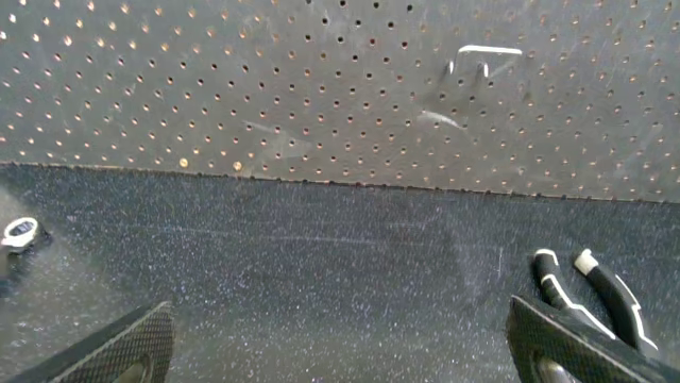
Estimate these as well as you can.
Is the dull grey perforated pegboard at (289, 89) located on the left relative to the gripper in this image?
yes

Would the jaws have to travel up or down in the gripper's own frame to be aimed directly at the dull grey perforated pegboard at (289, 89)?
up

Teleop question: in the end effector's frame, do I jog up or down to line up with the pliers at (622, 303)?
down

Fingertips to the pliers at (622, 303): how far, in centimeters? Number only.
24.8

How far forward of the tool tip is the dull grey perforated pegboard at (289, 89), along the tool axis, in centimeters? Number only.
23.0

